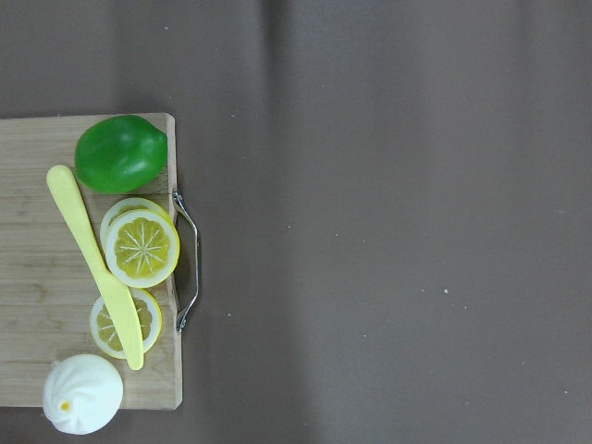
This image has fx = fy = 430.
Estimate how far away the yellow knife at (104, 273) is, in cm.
34.1
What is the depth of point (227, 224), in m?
0.353
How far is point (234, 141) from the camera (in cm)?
35.1
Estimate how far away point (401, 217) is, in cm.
34.4
